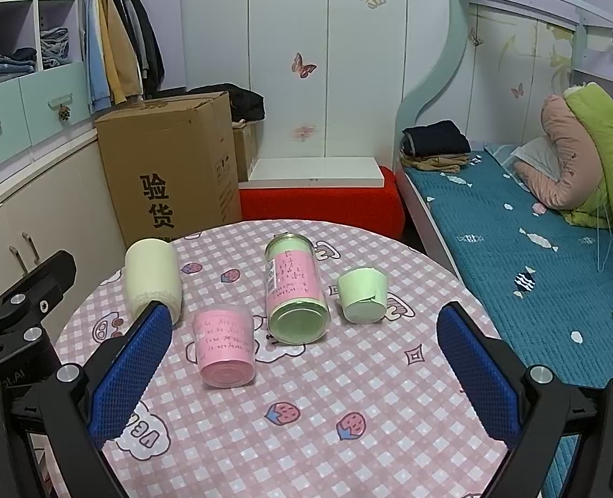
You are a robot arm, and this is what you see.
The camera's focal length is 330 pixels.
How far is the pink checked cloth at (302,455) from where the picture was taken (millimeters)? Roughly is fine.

260

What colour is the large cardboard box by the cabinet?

The large cardboard box is brown.

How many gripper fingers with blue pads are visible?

Two gripper fingers

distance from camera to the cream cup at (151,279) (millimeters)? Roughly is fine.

361

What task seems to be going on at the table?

Picking up or stacking cups

